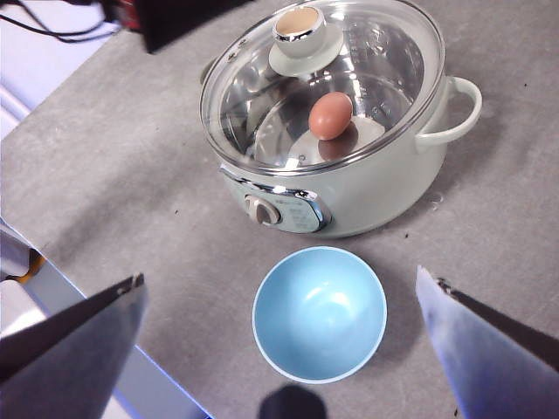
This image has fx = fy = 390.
> Say the depth of the brown egg seen at 331,116.
Options: 0.419 meters | 0.198 meters
0.419 meters
> I need to know if the blue bowl seen at 319,312 is closer than 0.49 meters to the camera.
Options: No | Yes
Yes
> Which one's further back, the steamer seen at 384,193 or the lid seen at 384,61?
Options: the lid | the steamer
the lid
> distance camera the spot at 200,160
Options: 0.572 meters | 0.408 meters
0.572 meters
